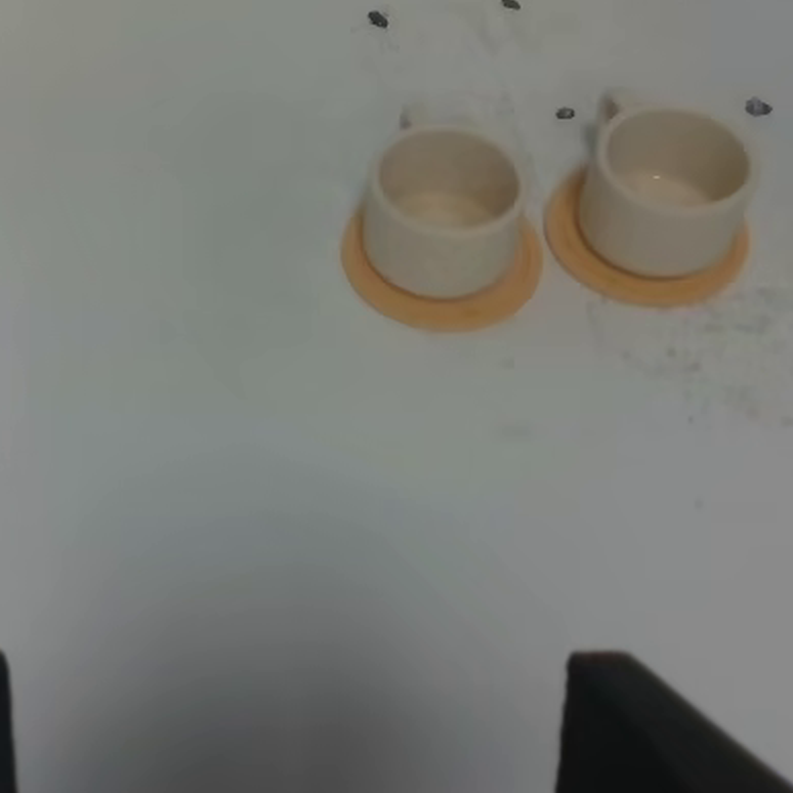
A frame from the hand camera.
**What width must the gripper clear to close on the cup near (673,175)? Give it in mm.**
54 millimeters

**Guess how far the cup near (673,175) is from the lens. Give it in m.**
0.465 meters

